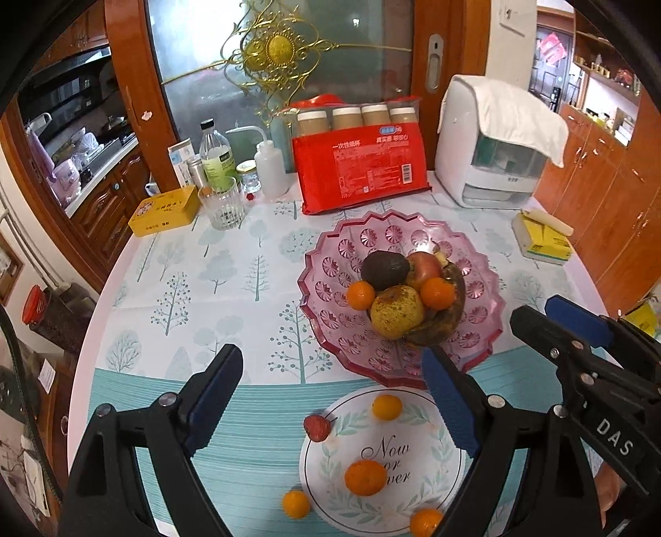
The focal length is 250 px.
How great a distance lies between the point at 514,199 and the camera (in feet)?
1.593

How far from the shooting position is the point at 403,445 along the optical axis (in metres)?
0.249

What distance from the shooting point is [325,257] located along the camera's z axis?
36.0 centimetres

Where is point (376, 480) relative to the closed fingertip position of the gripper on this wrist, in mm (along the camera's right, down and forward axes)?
(50, 174, 71)

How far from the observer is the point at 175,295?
394mm

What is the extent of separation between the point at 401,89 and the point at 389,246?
418mm

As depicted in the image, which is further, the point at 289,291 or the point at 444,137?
the point at 444,137

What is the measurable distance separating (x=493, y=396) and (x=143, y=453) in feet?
1.378

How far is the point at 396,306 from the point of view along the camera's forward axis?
0.297m

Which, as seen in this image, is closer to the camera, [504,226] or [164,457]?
[164,457]

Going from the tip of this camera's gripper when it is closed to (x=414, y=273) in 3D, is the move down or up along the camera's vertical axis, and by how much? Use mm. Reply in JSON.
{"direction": "up", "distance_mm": 44}

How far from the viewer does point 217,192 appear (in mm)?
525

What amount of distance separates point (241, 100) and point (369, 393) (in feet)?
2.154

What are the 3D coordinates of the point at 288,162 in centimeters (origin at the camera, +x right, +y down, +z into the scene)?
(-10.4, -30.7, 60.7)

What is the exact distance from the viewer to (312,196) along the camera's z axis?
460mm

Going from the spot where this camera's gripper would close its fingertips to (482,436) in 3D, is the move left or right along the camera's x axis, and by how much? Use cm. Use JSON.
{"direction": "right", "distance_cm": 4.7}

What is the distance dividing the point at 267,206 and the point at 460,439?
540mm

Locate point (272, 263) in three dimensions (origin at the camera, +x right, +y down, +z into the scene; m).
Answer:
(-0.097, -0.028, 0.427)

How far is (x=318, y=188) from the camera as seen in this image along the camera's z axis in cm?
45.0

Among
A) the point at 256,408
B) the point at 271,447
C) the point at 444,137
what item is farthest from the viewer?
the point at 444,137

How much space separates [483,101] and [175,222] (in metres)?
0.677

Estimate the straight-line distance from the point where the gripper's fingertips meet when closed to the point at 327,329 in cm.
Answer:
15.9

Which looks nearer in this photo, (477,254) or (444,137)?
(477,254)

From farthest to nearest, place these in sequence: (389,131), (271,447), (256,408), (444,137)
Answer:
1. (444,137)
2. (389,131)
3. (256,408)
4. (271,447)

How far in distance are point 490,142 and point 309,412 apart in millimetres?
552

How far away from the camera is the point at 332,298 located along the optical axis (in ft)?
1.116

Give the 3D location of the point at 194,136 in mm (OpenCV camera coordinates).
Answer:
(-348, -373, 514)
